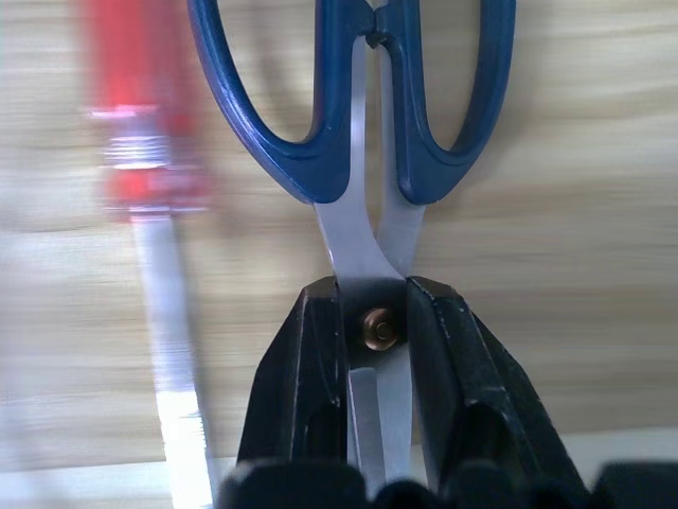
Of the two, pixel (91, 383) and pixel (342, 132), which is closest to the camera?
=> pixel (342, 132)
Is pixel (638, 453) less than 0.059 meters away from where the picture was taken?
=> no
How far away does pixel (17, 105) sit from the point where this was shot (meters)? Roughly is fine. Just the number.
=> 0.11
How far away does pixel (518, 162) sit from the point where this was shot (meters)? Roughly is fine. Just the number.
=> 0.11
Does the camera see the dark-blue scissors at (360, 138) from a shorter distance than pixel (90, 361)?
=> yes
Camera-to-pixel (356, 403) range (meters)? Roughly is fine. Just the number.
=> 0.10
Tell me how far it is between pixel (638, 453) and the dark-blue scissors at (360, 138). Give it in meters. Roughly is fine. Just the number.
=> 0.11
